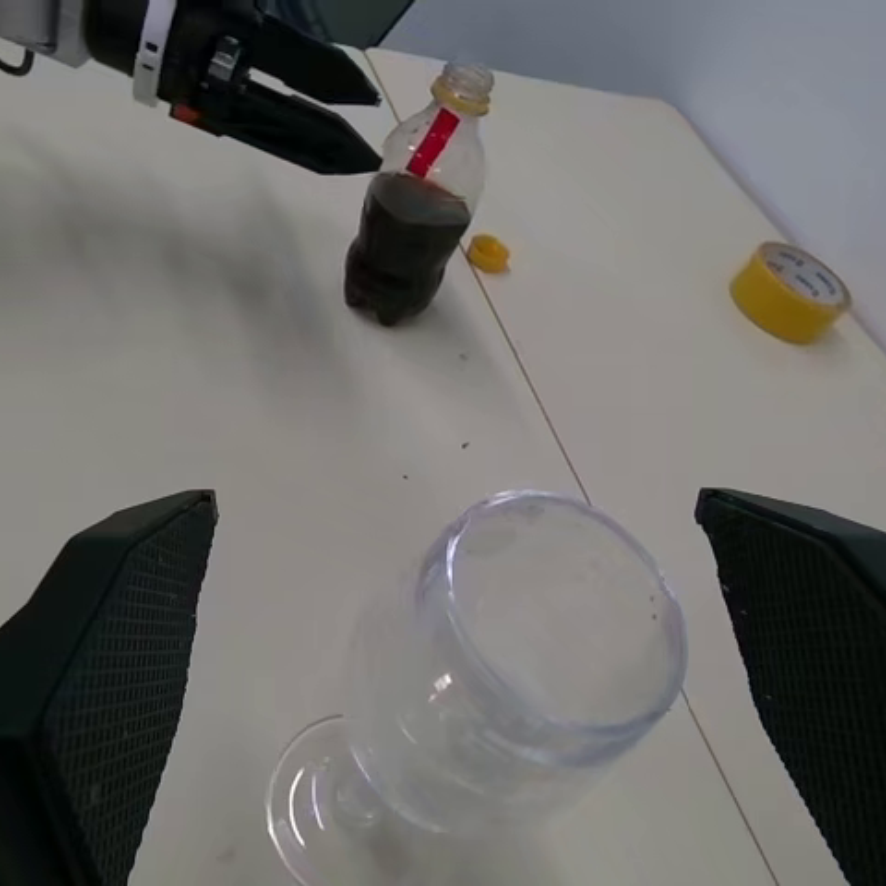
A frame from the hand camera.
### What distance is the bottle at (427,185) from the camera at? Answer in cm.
39.7 cm from the camera.

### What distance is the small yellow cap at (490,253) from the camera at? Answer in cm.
52.9 cm from the camera.

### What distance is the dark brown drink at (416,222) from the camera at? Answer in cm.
40.7 cm from the camera.

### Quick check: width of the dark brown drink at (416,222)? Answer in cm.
I'd put it at 5.6 cm.

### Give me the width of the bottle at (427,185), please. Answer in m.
Looks like 0.059 m.

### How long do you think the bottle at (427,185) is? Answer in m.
Around 0.153 m, longest side.

